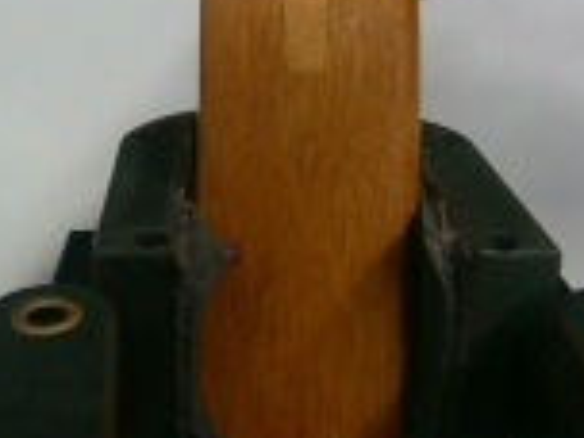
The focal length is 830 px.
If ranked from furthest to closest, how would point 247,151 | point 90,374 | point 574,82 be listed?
point 574,82
point 247,151
point 90,374

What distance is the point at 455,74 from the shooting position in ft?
1.25

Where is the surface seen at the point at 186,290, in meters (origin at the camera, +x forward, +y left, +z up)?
(0.077, 0.010, -0.007)

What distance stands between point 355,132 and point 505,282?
21mm

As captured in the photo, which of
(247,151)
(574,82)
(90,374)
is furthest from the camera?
(574,82)

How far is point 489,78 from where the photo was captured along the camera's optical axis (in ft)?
1.26

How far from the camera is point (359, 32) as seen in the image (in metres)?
0.09

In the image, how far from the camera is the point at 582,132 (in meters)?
0.37

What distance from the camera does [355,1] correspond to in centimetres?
8.6

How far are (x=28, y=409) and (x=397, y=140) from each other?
46mm

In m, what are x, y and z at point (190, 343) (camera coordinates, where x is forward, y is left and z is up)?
(0.079, 0.010, -0.012)

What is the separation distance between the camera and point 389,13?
8.7 centimetres

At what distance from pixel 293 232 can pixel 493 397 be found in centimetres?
2.5

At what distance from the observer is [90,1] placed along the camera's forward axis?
363mm

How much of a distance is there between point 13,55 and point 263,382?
0.937 ft

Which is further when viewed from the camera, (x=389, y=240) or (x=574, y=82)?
(x=574, y=82)

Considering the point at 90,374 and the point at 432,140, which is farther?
the point at 432,140

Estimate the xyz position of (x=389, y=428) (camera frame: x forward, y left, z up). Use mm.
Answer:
(88, -10, -21)

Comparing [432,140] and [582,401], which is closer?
[582,401]

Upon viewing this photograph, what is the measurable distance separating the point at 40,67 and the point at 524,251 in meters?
0.29

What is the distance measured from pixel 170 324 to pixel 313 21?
34 mm

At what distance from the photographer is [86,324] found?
2.78 inches

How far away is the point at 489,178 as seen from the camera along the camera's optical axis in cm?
9.4
